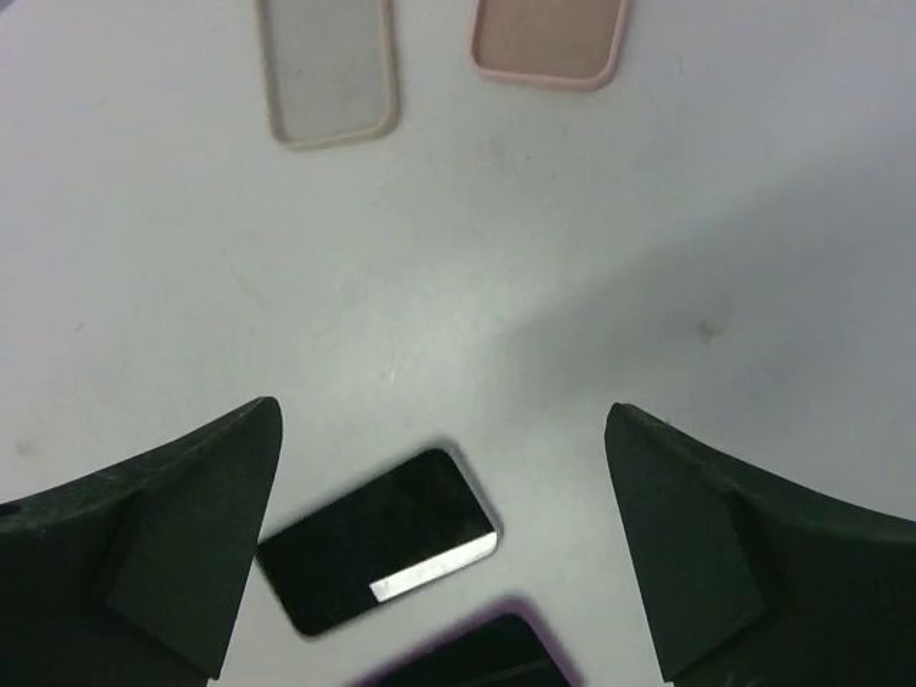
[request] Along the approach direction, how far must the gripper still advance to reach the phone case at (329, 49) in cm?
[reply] 25.2
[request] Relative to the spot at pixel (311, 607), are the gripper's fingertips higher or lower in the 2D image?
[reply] higher
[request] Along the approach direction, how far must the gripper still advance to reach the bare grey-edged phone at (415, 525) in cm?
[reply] 4.6
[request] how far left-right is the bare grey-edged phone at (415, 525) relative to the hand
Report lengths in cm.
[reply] 2.0 left
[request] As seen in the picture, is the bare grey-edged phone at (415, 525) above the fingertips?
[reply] no
